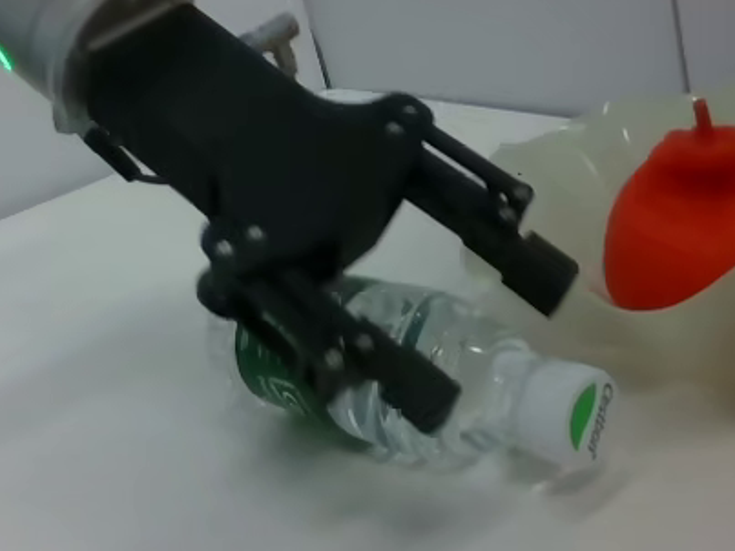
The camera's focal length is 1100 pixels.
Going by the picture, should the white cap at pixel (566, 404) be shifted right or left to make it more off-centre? right
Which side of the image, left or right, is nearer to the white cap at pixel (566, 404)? right
